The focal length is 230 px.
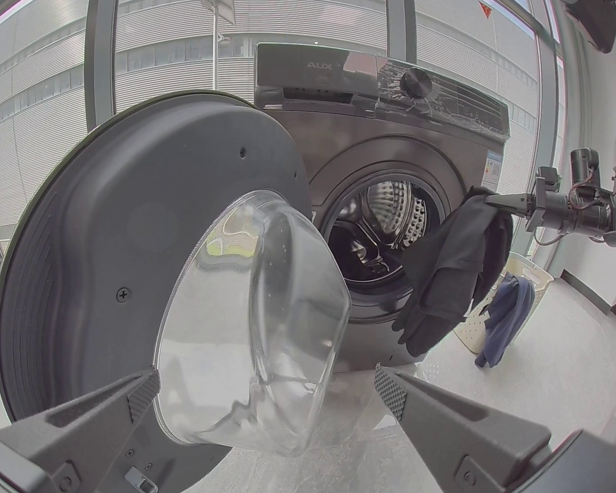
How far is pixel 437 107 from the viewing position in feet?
1.284

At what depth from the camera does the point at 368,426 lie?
543mm

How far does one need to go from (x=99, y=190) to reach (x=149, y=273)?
0.050m

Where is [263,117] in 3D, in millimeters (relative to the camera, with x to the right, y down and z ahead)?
(-35, -112, 181)

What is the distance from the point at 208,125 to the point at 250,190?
7.3 centimetres

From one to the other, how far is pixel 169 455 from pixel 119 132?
0.246 meters

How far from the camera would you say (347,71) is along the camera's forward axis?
0.346 m

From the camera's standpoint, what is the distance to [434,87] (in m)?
0.381

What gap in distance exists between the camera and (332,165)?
42.6 cm

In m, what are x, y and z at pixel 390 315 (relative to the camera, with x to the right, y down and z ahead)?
(0.232, 0.186, 0.613)

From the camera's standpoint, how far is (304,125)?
0.380 meters

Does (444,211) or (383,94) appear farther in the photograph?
(444,211)

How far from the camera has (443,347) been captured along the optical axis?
0.852 meters

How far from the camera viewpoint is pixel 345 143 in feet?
1.332

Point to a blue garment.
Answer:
(503, 320)

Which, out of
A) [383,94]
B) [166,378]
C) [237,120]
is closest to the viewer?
[166,378]

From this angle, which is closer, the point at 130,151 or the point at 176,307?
the point at 130,151

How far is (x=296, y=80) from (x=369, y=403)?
2.715 feet
